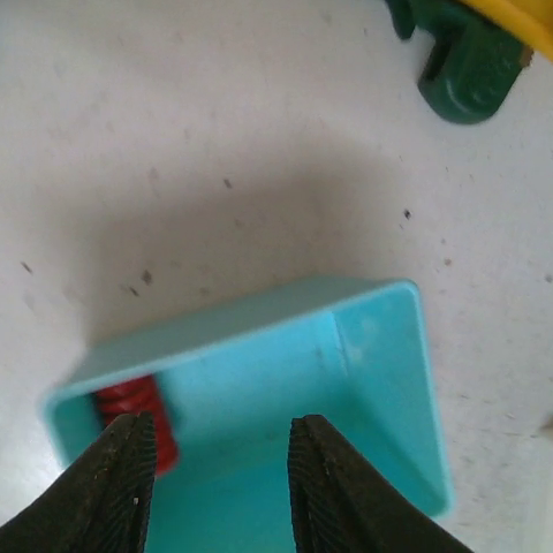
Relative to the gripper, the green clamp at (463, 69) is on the right.
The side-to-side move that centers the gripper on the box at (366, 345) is 6.8 centimeters right.
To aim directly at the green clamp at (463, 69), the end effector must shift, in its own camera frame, up.
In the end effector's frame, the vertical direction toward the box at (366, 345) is down.
